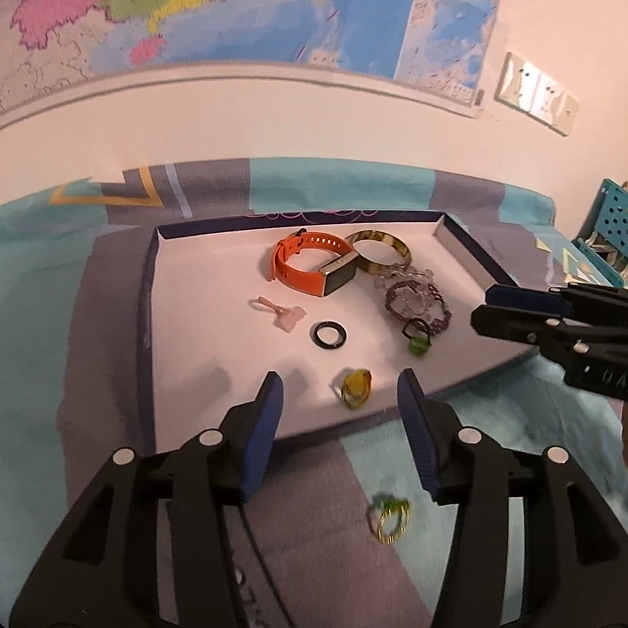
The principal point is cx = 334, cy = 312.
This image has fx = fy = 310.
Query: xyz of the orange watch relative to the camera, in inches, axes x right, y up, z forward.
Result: (-0.5, 0.5, 8.8)
